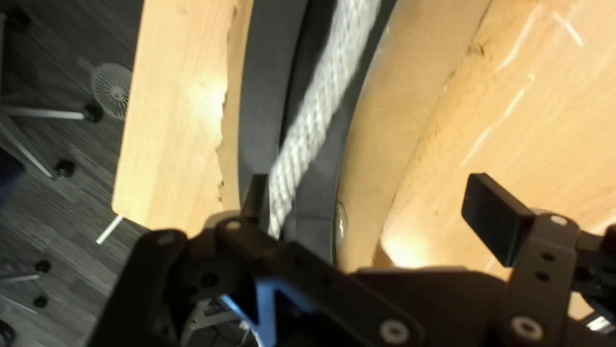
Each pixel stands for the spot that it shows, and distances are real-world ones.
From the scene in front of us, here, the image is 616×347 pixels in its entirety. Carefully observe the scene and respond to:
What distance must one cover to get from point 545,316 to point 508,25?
0.206 metres

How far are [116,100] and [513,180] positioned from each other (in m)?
1.419

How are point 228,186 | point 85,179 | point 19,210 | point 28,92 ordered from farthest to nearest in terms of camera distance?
point 19,210, point 85,179, point 28,92, point 228,186

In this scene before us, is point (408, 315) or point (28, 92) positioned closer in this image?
point (408, 315)

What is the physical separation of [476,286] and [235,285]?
0.072 m

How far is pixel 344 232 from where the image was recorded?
10.04 inches

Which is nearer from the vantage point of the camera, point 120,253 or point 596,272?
point 596,272

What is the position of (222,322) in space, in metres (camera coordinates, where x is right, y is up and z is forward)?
(-0.372, -0.626, 1.505)

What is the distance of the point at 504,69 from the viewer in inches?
9.13

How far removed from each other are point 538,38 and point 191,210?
0.316 metres

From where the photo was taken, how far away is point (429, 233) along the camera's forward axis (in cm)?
31.2

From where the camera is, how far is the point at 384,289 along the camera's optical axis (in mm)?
86

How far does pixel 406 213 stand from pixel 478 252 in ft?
0.244

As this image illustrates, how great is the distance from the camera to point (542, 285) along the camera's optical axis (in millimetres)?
81

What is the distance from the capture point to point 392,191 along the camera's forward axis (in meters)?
0.232

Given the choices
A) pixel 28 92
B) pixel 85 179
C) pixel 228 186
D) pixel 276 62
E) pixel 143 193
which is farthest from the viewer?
pixel 85 179

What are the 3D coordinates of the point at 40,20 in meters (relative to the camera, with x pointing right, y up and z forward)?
(-0.938, 0.540, 1.232)

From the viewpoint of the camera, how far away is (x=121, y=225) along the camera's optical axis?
67.03 inches

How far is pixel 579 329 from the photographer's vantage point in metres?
0.078

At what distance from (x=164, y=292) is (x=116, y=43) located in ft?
4.551

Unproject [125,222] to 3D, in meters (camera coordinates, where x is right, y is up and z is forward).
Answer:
(-0.875, -0.223, 1.684)

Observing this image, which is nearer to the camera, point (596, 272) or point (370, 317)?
point (370, 317)

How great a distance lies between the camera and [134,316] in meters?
0.078
